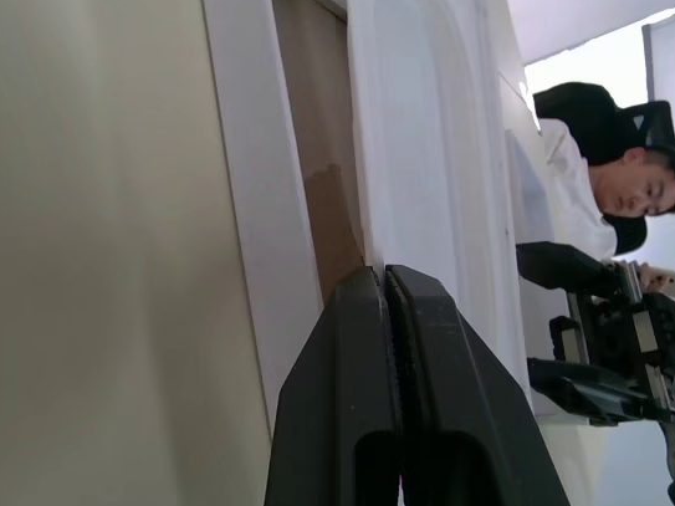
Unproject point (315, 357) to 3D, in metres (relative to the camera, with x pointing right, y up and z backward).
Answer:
(-0.003, -0.015, -0.069)

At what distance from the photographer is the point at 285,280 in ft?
0.380

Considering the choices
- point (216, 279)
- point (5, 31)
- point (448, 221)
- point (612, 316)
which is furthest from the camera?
point (612, 316)

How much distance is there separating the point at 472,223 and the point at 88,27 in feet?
0.484

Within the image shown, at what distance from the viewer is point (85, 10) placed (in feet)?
0.325

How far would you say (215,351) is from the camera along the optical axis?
0.358 feet

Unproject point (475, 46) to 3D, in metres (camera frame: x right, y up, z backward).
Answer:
(0.057, 0.086, -0.200)

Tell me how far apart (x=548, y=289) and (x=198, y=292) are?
0.715 ft

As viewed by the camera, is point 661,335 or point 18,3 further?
point 661,335

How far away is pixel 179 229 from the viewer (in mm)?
108

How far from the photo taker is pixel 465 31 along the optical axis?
0.608 ft

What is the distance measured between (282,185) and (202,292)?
3.1 centimetres

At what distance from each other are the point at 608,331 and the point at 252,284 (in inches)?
8.33

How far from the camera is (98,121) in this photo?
0.096 metres

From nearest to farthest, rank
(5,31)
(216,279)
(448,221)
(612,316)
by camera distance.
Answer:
(5,31), (216,279), (448,221), (612,316)

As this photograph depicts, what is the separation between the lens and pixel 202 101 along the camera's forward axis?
12.1cm

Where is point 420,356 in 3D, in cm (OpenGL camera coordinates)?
(1.1, -1.4, -6.6)

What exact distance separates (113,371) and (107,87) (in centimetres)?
5.7

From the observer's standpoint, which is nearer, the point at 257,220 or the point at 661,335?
the point at 257,220

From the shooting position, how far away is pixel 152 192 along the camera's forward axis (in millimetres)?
103

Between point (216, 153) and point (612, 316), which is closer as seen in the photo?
point (216, 153)

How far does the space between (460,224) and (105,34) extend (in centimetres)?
13.7

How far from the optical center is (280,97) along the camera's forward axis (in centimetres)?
11.9
